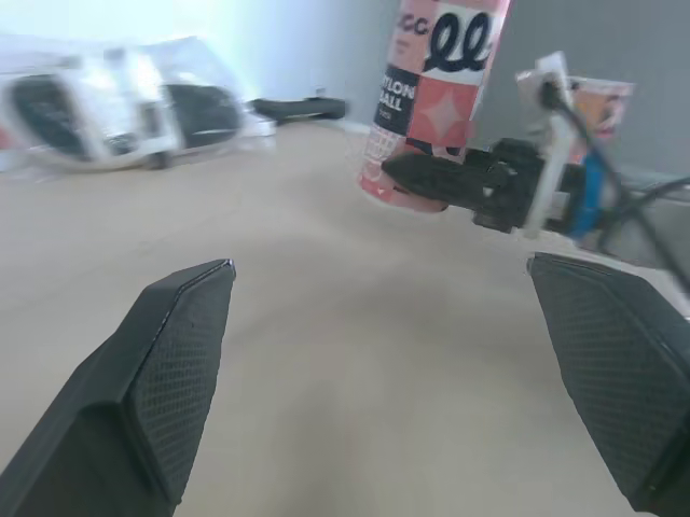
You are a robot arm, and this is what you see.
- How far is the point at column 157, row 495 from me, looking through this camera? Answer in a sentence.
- Measured from the camera, the point at column 157, row 495 is 64 millimetres away.
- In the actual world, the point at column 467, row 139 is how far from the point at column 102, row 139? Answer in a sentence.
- distance from the point at column 467, row 139 to the point at column 102, row 139 is roughly 368 millimetres
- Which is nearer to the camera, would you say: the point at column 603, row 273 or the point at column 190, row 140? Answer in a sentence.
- Between the point at column 603, row 273 and the point at column 190, row 140, the one more in the foreground is the point at column 603, row 273.
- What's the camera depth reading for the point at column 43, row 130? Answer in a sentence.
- The estimated depth of the point at column 43, row 130 from the camera is 416 millimetres.
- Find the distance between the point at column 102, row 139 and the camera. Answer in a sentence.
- The range from the camera to the point at column 102, row 139 is 438 millimetres.
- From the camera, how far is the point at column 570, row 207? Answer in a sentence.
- The scene depth at the point at column 570, row 207 is 281 millimetres.
